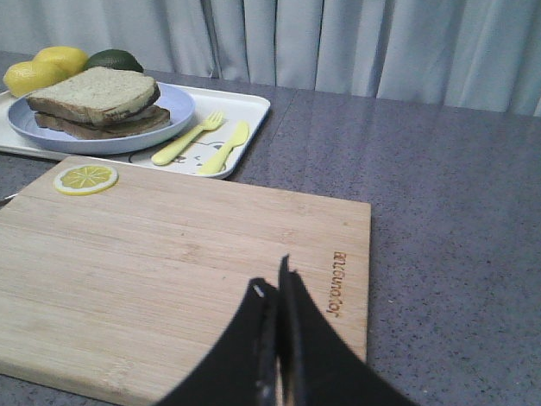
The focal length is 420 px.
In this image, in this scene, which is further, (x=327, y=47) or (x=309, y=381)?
(x=327, y=47)

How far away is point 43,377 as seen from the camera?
258mm

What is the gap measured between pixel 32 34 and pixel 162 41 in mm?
264

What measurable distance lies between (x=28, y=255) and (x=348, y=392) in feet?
1.10

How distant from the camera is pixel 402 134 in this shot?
618 millimetres

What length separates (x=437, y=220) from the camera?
1.432 ft

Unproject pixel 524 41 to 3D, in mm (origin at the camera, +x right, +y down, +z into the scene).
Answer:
(386, -246, 647)

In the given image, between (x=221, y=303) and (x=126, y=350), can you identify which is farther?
(x=221, y=303)

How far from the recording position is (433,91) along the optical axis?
0.72 metres

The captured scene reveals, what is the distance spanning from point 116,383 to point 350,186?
0.32 metres

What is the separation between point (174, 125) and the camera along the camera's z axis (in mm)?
516

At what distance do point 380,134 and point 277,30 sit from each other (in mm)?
267

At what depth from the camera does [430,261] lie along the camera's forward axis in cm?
38.2

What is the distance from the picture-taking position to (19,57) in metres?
0.80

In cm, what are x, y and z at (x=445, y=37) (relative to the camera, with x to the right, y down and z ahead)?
(27.8, -26.2, 67.4)

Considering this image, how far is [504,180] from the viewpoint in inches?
20.35

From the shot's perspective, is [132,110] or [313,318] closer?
[313,318]

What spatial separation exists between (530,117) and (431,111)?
162mm

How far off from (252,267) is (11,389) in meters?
0.17

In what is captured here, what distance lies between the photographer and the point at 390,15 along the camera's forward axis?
680 millimetres

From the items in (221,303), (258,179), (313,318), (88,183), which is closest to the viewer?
(313,318)

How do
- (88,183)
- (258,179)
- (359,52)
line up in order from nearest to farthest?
(88,183) < (258,179) < (359,52)

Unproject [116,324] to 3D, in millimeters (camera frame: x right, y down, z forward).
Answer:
(-101, 80, 283)
